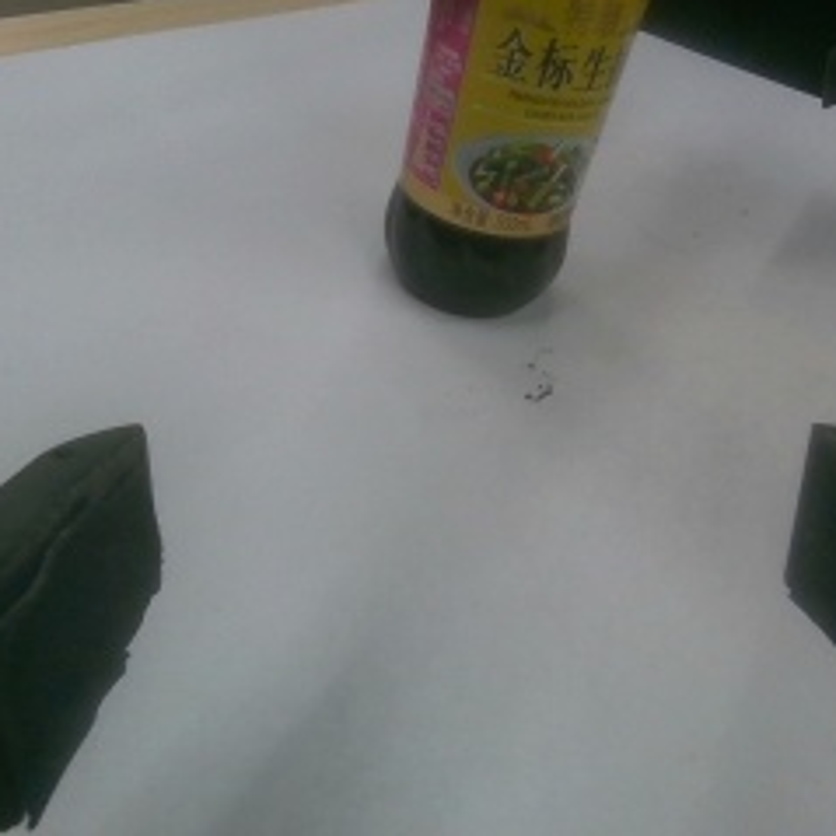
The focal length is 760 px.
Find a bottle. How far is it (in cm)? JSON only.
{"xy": [526, 54], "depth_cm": 20.4}
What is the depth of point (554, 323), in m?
0.277
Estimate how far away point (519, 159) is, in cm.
22.4
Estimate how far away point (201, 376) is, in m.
0.226
